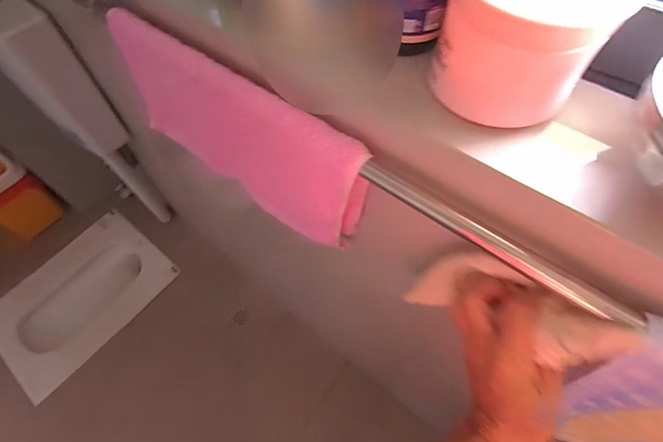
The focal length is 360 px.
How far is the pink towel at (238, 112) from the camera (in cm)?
43.0
